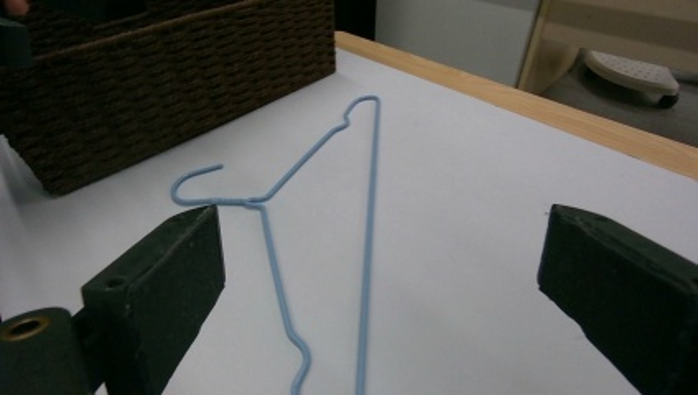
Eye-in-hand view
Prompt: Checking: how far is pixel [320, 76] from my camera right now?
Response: 50.0 cm

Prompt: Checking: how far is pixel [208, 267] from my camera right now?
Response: 8.4 cm

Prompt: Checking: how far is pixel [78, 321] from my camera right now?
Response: 5.9 cm

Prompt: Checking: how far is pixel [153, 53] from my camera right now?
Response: 34.3 cm

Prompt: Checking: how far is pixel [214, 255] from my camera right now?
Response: 8.8 cm

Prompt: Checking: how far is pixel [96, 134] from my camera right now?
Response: 34.3 cm

